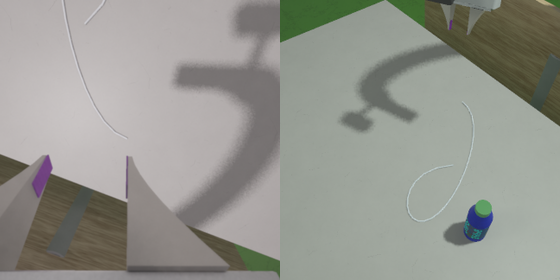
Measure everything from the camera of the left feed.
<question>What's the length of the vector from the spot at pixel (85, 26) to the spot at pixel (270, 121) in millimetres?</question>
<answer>About 379 millimeters.</answer>
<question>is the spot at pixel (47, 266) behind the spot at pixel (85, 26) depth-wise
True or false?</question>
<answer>True.</answer>
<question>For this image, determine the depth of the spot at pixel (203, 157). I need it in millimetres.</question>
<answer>About 395 millimeters.</answer>
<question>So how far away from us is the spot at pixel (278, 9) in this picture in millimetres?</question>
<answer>About 311 millimeters.</answer>
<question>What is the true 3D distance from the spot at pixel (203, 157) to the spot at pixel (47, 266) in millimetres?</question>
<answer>About 441 millimeters.</answer>
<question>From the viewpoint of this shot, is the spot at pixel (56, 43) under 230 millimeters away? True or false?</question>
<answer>False.</answer>
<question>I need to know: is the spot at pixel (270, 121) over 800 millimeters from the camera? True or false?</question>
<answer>False.</answer>
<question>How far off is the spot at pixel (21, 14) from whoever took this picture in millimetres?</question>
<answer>About 316 millimeters.</answer>
